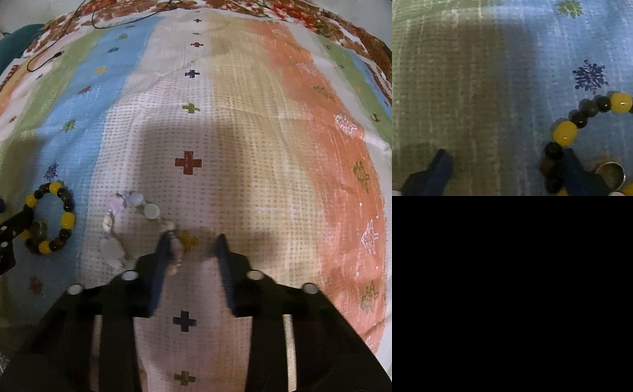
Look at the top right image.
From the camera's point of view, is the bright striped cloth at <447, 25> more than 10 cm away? yes
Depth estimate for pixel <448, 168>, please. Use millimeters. about 104 mm
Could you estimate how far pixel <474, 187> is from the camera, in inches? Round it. about 4 in
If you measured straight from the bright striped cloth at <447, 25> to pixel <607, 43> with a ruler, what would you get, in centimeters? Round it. about 11 cm
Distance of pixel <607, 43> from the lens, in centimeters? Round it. about 14 cm
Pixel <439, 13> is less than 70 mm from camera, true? no
